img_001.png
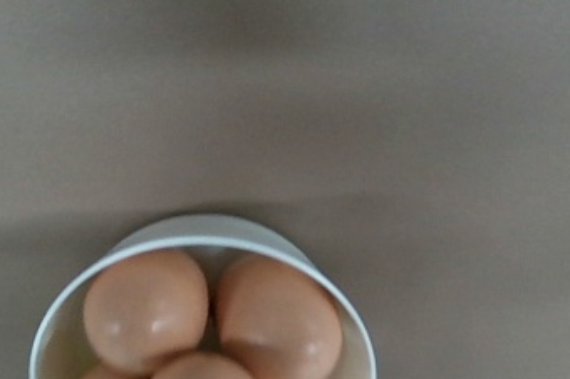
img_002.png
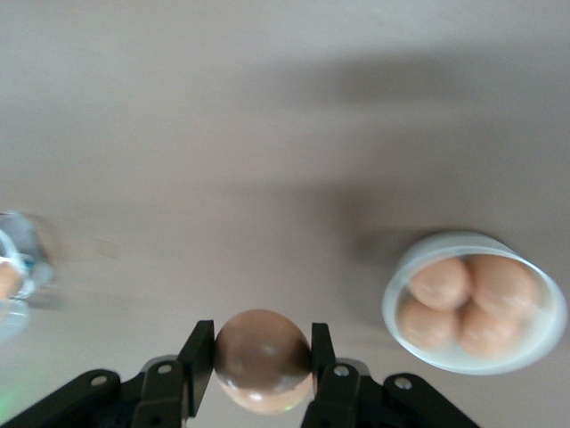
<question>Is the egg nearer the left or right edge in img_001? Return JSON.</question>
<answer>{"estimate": "left"}</answer>
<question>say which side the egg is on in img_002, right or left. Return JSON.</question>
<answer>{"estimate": "right"}</answer>
